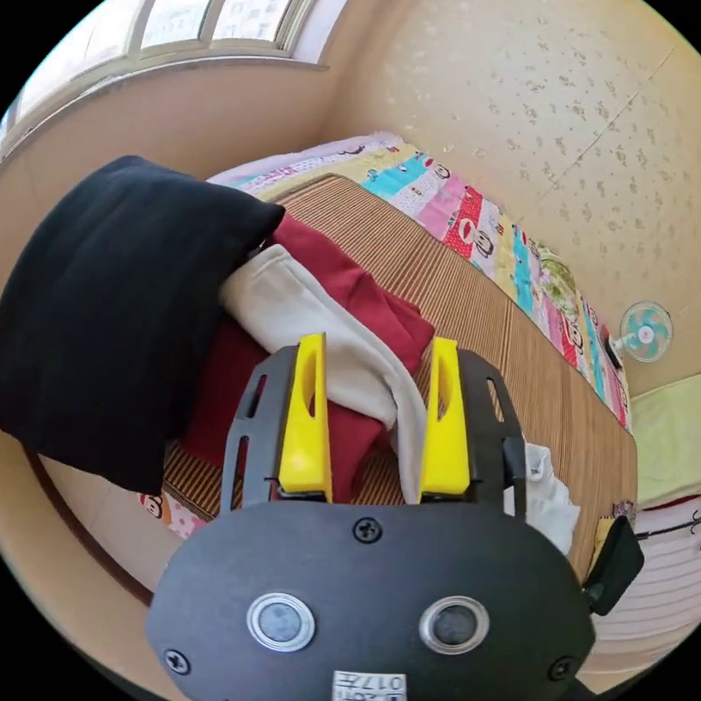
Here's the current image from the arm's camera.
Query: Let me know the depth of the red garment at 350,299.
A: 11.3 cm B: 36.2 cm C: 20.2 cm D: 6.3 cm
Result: B: 36.2 cm
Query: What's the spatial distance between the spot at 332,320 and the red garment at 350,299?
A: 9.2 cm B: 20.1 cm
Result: A: 9.2 cm
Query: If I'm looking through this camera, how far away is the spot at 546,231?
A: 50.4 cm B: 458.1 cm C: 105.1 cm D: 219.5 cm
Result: C: 105.1 cm
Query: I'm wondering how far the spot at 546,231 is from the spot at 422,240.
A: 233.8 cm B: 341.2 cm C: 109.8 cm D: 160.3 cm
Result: C: 109.8 cm
